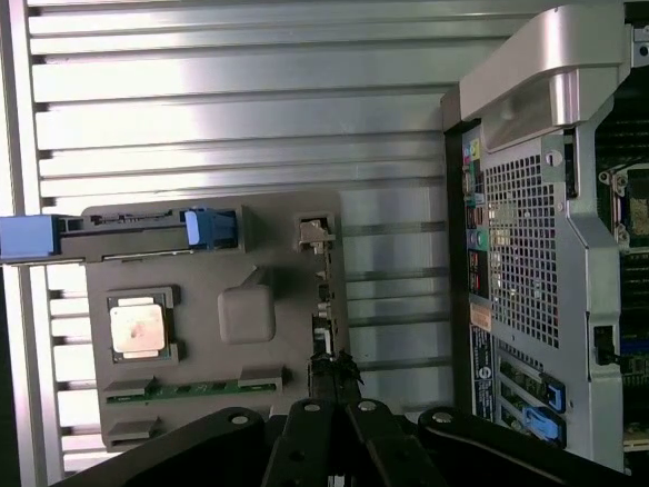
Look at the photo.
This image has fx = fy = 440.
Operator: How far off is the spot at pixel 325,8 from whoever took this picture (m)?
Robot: 0.369m
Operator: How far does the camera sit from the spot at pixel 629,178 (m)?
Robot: 0.370m
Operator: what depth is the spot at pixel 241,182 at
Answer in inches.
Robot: 14.7in
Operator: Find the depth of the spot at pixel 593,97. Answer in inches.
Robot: 8.6in
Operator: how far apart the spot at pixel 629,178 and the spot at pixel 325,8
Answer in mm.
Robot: 294mm
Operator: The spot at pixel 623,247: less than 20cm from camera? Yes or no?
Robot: No
